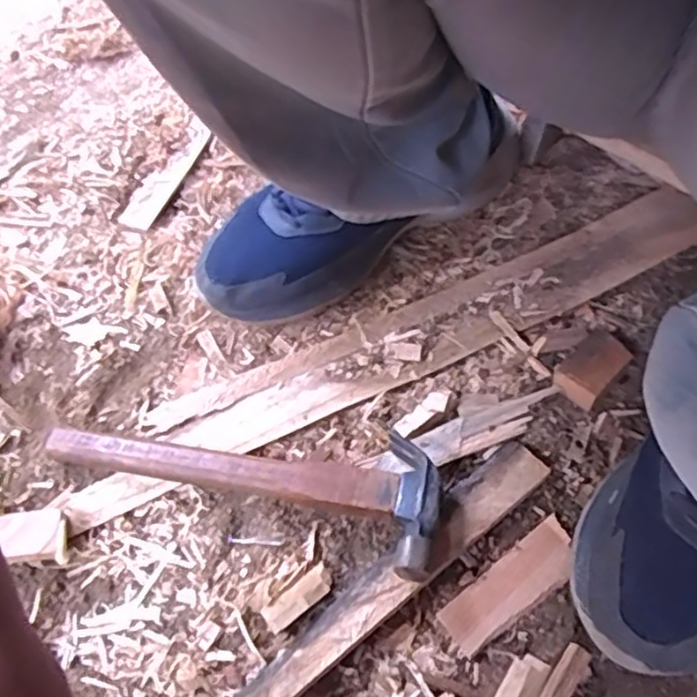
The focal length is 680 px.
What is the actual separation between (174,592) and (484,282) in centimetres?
32.1

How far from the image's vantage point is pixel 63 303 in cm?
54.5

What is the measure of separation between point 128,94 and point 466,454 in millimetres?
484

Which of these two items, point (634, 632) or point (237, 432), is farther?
point (237, 432)

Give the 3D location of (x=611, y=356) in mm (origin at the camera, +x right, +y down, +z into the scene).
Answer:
(188, 6, 483)

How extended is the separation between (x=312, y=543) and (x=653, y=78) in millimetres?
346

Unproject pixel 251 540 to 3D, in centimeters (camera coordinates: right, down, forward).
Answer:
(-6.5, 12.9, 45.5)

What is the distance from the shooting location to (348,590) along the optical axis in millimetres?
432

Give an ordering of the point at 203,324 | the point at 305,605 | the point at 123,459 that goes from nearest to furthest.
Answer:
the point at 305,605 → the point at 123,459 → the point at 203,324

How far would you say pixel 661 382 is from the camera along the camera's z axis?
0.369 m

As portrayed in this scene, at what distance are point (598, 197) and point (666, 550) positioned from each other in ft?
1.014

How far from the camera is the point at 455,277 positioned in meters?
0.551

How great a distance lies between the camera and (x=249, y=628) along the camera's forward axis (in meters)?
0.428

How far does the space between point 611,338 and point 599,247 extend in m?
0.087

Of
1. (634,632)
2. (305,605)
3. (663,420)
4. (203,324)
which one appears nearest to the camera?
(663,420)

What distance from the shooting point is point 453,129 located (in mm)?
457

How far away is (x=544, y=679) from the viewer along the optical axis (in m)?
0.402

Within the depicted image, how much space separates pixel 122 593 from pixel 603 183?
0.500 m

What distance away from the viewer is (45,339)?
1.752 ft

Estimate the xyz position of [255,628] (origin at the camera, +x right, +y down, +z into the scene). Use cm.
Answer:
(-5.9, 17.7, 42.8)

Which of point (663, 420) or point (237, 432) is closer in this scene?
point (663, 420)

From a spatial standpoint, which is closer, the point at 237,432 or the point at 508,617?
the point at 508,617

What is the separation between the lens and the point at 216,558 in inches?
17.71
